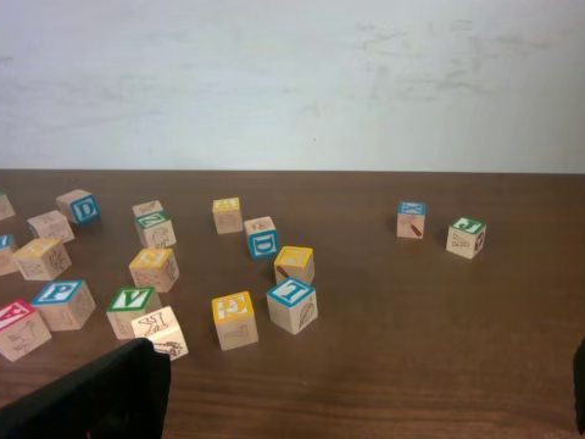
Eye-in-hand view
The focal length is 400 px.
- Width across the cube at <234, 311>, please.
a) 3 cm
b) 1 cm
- a)
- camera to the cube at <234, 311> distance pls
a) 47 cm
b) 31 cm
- b)
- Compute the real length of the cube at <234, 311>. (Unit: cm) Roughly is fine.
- 4 cm
